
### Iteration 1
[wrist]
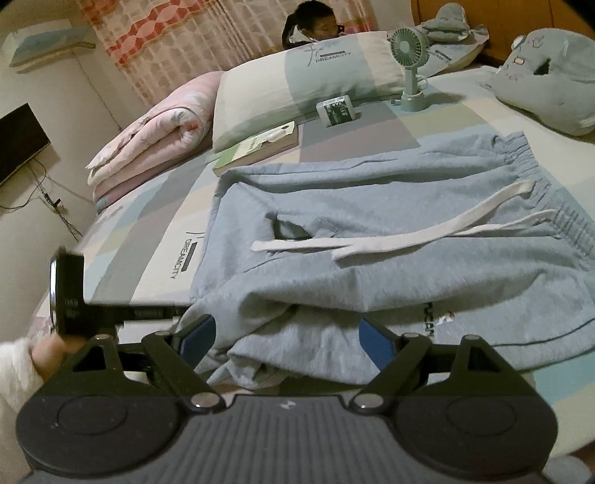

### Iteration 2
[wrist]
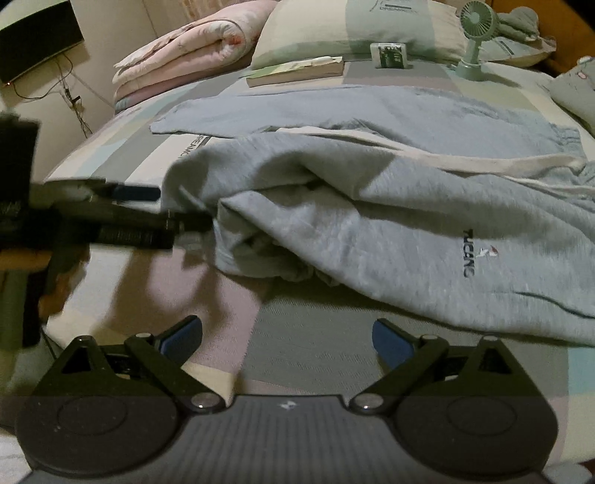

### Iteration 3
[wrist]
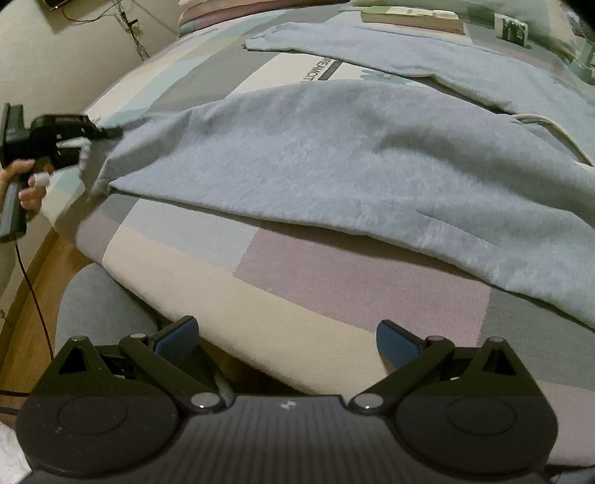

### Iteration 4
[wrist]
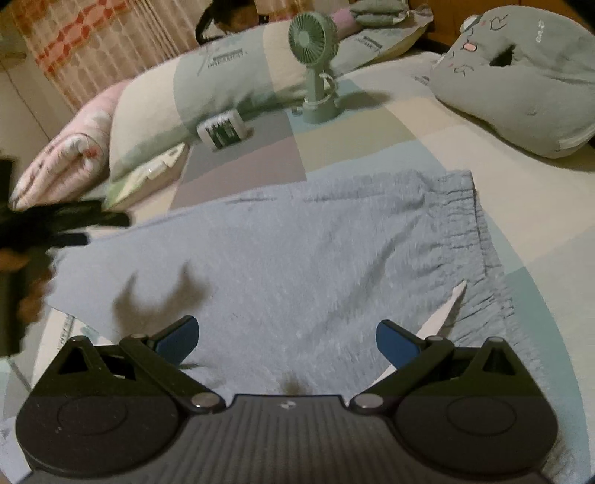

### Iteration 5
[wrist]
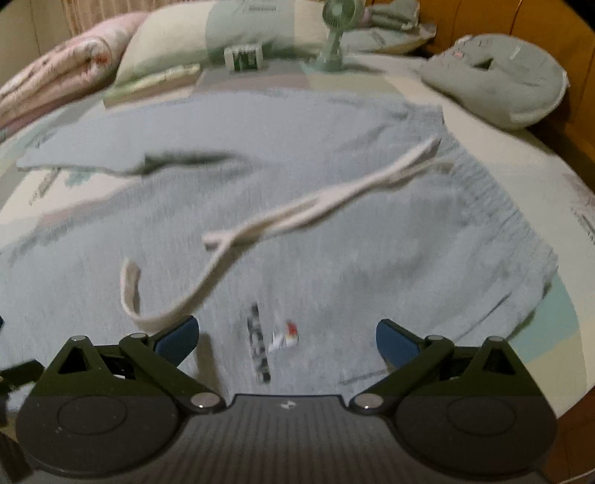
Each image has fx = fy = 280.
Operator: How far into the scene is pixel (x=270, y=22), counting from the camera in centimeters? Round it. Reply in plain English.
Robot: Looking through the camera, pixel (x=270, y=22) is about 54 centimetres away.
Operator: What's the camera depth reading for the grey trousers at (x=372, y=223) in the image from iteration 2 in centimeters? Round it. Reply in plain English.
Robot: The camera is separated from the grey trousers at (x=372, y=223) in the image from iteration 2 by 20 centimetres.
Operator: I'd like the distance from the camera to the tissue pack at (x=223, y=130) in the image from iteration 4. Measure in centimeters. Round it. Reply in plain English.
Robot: From where the picture was taken, the tissue pack at (x=223, y=130) in the image from iteration 4 is about 50 centimetres away.
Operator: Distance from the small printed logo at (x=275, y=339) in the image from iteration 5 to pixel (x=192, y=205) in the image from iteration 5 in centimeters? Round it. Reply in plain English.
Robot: The estimated distance from the small printed logo at (x=275, y=339) in the image from iteration 5 to pixel (x=192, y=205) in the image from iteration 5 is 15 centimetres.
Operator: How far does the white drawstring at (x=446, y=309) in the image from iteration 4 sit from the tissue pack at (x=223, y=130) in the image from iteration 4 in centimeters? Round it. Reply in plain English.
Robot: The actual distance between the tissue pack at (x=223, y=130) in the image from iteration 4 and the white drawstring at (x=446, y=309) in the image from iteration 4 is close to 50 centimetres.
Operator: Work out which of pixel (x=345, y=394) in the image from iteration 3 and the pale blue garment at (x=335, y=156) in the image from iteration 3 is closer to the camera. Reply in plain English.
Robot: In the comparison between pixel (x=345, y=394) in the image from iteration 3 and the pale blue garment at (x=335, y=156) in the image from iteration 3, the closer to the camera is pixel (x=345, y=394) in the image from iteration 3.
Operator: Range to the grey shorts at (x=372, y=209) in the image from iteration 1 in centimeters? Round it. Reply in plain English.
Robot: The range from the camera to the grey shorts at (x=372, y=209) in the image from iteration 1 is 36 centimetres.
